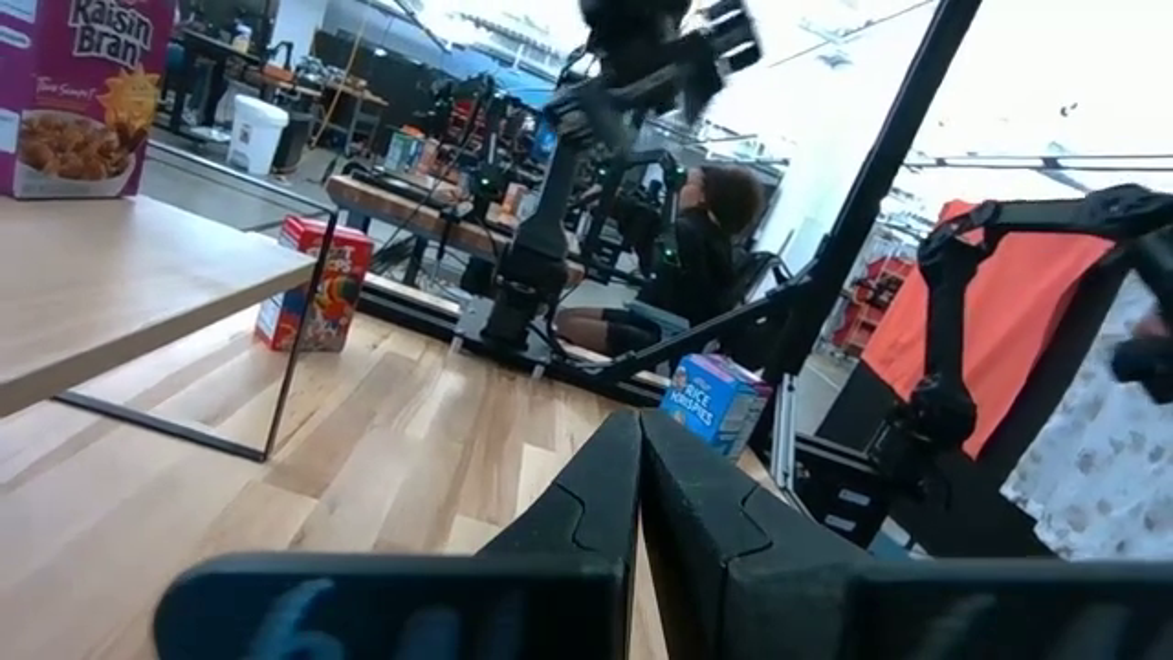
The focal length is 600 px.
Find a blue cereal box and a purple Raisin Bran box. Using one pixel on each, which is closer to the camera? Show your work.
Blue cereal box: pixel (715, 396), depth: about 58.1 cm
Purple Raisin Bran box: pixel (83, 46), depth: about 27.7 cm
Comparison: 27.7 < 58.1
Answer: purple Raisin Bran box
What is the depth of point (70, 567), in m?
0.277
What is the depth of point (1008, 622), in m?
0.036
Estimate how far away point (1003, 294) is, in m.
2.875
